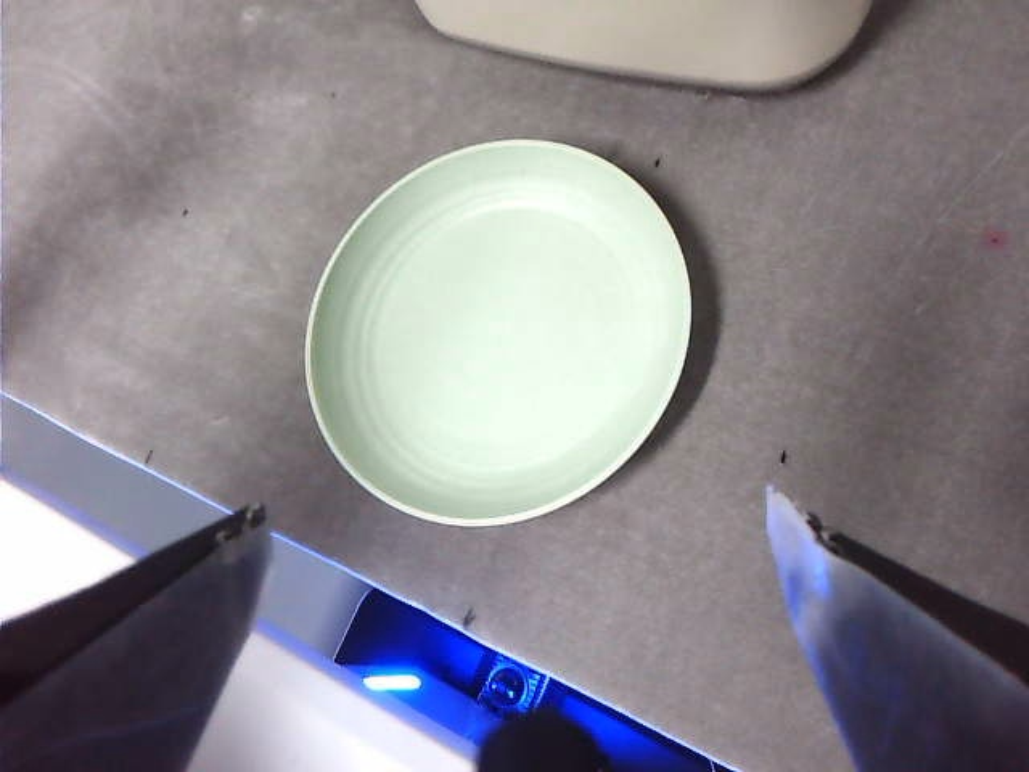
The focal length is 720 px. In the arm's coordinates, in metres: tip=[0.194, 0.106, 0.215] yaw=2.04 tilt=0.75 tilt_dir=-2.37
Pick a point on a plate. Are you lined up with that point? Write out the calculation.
Plate: pixel (499, 330)
Spot straight below the gripper: (649, 593)
Error right in the picture ≈ -0.069 m
Error up in the picture ≈ 0.131 m
Picture right, in the arm's axes = (cos(yaw), sin(yaw)) = (cos(2.04), sin(2.04)) = (-0.452, 0.892)
Picture up, in the arm's axes = (-sin(yaw), cos(yaw)) = (-0.892, -0.452)
Move = error right * picture right + error up * picture up = -0.069 * (-0.452, 0.892) + 0.131 * (-0.892, -0.452) = (-0.086, -0.121) m
New position = tip + move = (0.194, 0.106) + (-0.086, -0.121) = (0.108, -0.015) m
Distance to move = sqrt((-0.086)^2 + (-0.121)^2) = 0.148 m
Lined up (within 0.02 m)? 0.148 >= 0.02, so no
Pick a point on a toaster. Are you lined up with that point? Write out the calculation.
Toaster: pixel (643, 34)
Spot straight below the gripper: (649, 593)
Error right in the picture ≈ 0.017 m
Error up in the picture ≈ 0.252 m
Picture right, in the arm's axes = (cos(yaw), sin(yaw)) = (cos(2.04), sin(2.04)) = (-0.452, 0.892)
Picture up, in the arm's axes = (-sin(yaw), cos(yaw)) = (-0.892, -0.452)
Move = error right * picture right + error up * picture up = 0.017 * (-0.452, 0.892) + 0.252 * (-0.892, -0.452) = (-0.232, -0.099) m
New position = tip + move = (0.194, 0.106) + (-0.232, -0.099) = (-0.038, 0.007) m
Distance to move = sqrt((-0.232)^2 + (-0.099)^2) = 0.252 m
Lined up (within 0.02 m)? 0.252 >= 0.02, so no
